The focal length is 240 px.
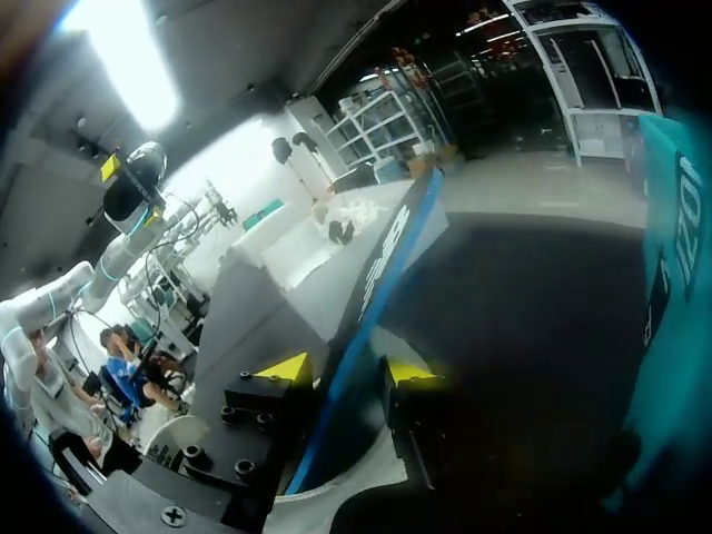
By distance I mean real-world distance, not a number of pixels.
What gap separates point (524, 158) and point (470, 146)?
1178 mm

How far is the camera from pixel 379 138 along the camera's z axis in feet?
11.93

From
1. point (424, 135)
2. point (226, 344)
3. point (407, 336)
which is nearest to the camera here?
point (407, 336)

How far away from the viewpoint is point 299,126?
4134mm

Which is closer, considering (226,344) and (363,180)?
(226,344)

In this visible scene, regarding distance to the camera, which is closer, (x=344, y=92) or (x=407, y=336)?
(x=407, y=336)

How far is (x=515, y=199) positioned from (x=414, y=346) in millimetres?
2004

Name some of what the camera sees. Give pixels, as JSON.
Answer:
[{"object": "thin insole", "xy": [389, 245]}]

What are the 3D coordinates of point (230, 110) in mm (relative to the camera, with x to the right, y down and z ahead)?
(-2347, -3136, 3469)

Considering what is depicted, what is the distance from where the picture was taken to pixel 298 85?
12.114 feet

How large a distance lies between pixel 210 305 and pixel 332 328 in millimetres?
961

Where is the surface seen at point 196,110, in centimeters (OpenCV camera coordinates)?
(-270.2, -279.4, 280.1)

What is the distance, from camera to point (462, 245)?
0.33 meters

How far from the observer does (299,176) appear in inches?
169.73

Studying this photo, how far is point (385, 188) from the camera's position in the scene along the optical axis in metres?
0.45

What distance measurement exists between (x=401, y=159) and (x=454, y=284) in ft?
12.67

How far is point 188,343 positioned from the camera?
1.67 meters

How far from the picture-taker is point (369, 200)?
16.96 inches
